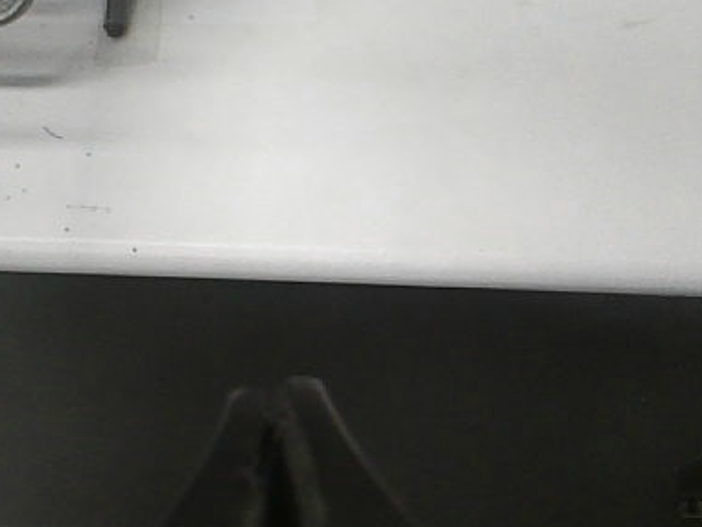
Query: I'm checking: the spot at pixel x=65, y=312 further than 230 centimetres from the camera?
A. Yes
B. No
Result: B. No
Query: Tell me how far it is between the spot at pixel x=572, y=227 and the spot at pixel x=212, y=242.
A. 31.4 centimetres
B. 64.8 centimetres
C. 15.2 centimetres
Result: C. 15.2 centimetres
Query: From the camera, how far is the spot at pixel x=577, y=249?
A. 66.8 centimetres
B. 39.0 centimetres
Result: B. 39.0 centimetres
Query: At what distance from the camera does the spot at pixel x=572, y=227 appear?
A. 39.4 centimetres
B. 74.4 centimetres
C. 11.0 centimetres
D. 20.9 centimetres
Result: A. 39.4 centimetres
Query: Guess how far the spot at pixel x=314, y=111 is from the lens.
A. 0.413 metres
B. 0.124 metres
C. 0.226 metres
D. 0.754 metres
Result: A. 0.413 metres
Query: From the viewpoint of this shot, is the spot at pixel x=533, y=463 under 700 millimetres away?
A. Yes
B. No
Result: B. No
